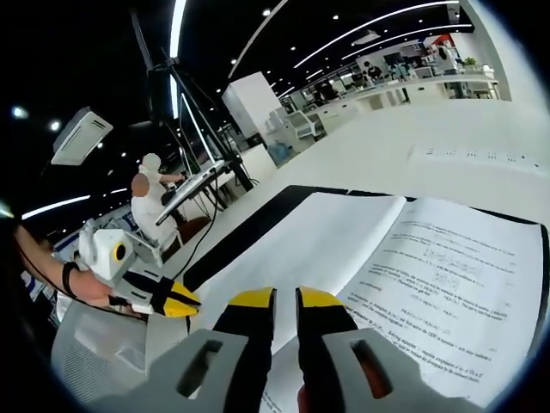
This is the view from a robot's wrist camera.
### Okay, the spot at (366,277) versus the spot at (364,246): which one's closer to the camera? Tell me briefly.
Looks like the spot at (366,277).

### Tell me whether the spot at (363,231) is closer to the camera than the spot at (349,144).
Yes.

### For the log: distance between the spot at (349,144) and the spot at (296,138)? Roughly is fine. Tell me briefly.
Around 3012 mm.

